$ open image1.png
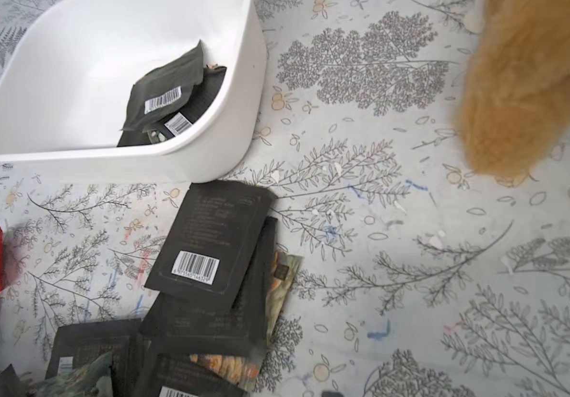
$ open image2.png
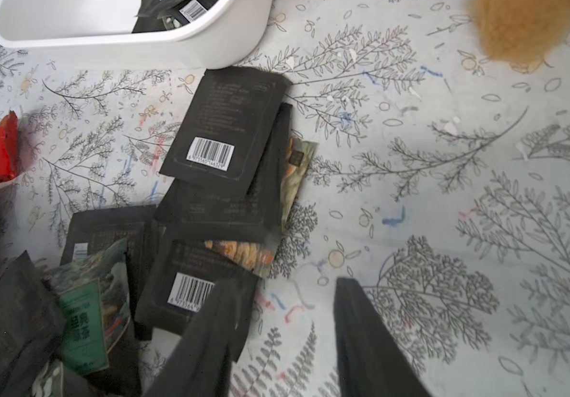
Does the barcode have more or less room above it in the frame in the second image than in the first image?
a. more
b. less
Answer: b. less
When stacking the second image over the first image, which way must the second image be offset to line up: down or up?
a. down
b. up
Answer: a. down
